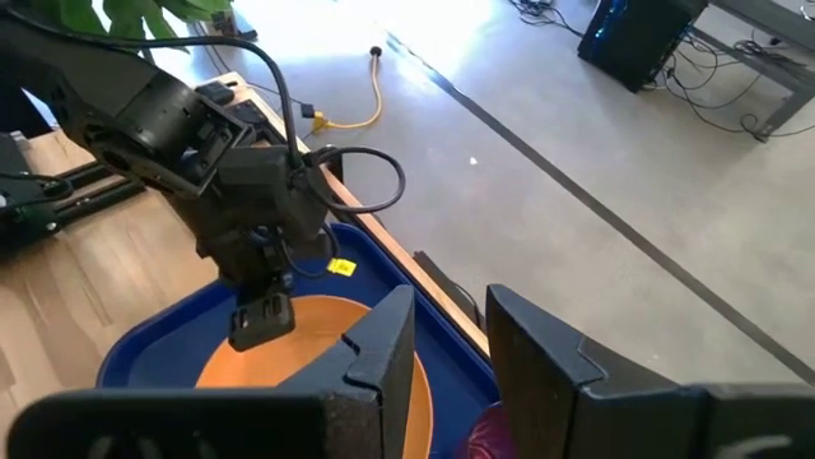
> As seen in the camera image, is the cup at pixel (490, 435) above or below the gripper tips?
below
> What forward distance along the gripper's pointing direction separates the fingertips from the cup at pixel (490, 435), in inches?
~6.2 in
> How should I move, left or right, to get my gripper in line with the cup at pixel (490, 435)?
right
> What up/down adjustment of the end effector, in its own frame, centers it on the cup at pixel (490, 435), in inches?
down: 8.5 in
